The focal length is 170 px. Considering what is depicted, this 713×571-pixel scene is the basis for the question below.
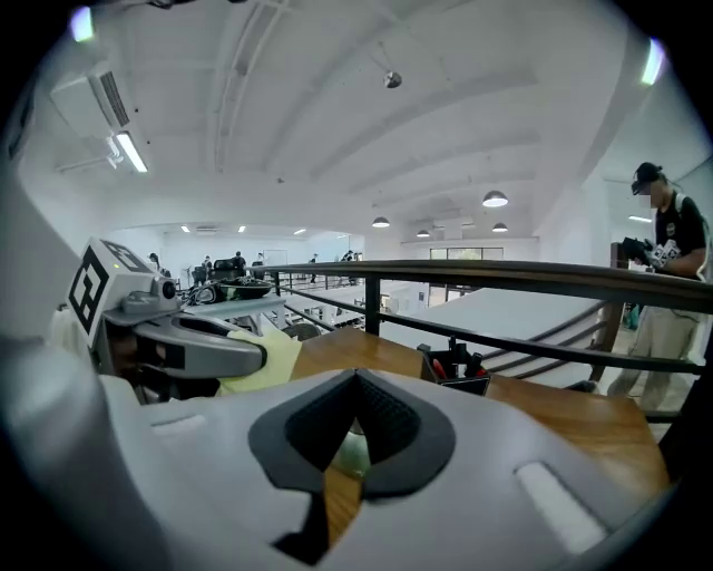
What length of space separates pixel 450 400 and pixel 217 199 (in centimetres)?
500.0

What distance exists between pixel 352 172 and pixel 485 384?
4.843 meters

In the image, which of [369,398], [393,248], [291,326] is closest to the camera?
[369,398]

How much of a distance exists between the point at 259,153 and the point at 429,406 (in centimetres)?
458.7

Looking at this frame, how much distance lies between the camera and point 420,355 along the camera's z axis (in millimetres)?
498

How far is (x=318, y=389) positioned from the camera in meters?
0.078

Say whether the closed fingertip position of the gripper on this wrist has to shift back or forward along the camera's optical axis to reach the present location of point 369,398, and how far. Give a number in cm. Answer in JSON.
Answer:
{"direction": "back", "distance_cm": 1.8}

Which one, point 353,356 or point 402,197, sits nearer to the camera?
point 353,356

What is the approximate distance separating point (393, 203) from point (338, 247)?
8.150 ft

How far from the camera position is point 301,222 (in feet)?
15.037

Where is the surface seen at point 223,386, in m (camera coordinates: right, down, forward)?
(-0.111, 0.085, 0.107)

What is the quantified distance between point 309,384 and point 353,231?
5.806m

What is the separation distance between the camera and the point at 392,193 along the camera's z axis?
187.12 inches

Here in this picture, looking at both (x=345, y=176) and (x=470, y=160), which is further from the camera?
(x=345, y=176)

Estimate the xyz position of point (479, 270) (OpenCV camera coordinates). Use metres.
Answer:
(0.359, -0.041, 0.419)

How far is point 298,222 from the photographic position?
4.534 m

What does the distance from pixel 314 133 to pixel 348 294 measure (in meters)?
4.377

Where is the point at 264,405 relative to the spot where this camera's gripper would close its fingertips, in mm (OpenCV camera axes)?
(-30, -4, -52)

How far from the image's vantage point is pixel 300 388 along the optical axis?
77 millimetres

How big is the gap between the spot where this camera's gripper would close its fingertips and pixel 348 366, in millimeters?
399

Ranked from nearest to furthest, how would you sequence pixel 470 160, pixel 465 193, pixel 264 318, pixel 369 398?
pixel 369 398 < pixel 264 318 < pixel 470 160 < pixel 465 193

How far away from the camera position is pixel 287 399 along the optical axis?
0.064m

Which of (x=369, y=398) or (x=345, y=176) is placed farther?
(x=345, y=176)

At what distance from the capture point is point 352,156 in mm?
3332

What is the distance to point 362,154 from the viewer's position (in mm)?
3255

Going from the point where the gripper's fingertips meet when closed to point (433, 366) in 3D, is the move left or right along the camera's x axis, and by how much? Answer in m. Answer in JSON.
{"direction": "right", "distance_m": 0.149}

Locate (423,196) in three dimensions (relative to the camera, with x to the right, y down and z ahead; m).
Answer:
(2.064, -2.635, 4.505)
